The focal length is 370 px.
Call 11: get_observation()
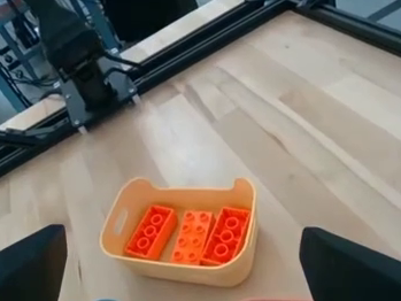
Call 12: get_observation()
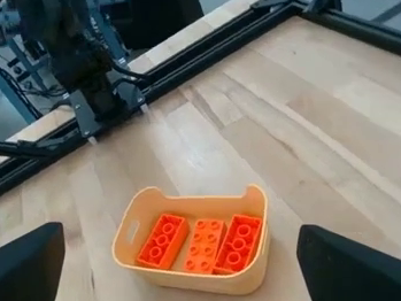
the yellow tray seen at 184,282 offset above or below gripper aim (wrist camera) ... down by 0.160 m
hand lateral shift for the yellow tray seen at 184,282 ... right by 0.023 m
